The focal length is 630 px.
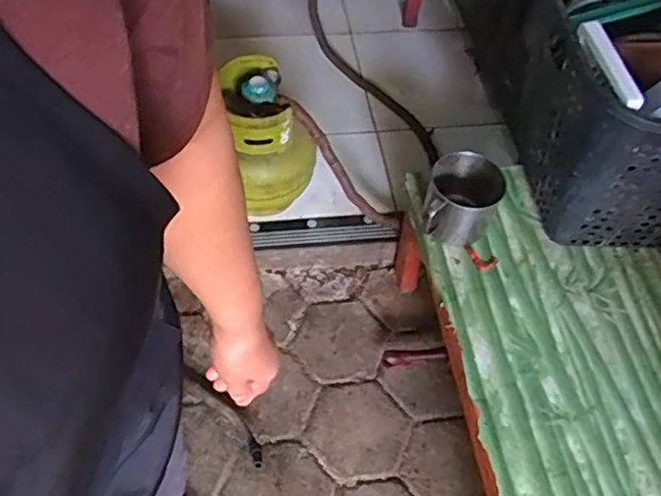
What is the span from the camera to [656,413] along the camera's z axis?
35.91 inches

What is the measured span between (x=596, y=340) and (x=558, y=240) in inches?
7.44

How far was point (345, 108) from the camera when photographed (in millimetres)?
1655

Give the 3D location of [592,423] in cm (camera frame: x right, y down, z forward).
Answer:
(37.6, 25.2, 90.3)

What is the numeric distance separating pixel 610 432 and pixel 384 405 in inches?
18.73

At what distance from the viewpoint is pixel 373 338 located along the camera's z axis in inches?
53.02

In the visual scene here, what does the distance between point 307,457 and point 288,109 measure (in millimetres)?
670

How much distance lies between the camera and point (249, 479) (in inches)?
45.41

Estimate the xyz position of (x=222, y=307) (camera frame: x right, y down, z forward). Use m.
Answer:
(-0.083, 0.046, 0.478)

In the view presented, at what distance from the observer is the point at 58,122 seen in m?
0.17

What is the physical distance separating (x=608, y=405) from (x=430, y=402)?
0.41 meters

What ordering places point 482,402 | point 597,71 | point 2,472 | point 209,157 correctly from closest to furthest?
point 2,472, point 209,157, point 597,71, point 482,402

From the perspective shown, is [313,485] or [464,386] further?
[313,485]

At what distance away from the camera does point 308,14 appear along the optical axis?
1.72m

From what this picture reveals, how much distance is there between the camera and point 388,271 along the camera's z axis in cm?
142.6

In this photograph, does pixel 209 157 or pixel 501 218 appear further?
pixel 501 218

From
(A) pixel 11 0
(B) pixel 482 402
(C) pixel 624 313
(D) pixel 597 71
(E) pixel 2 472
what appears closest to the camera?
(A) pixel 11 0

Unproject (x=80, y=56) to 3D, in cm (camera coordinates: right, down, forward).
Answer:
(-7.0, -5.3, 17.3)

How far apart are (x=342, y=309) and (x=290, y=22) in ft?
2.82

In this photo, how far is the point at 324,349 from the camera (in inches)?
52.28

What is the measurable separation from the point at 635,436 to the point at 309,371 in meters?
0.62

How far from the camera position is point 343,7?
1876 mm

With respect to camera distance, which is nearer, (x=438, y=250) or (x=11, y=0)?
(x=11, y=0)
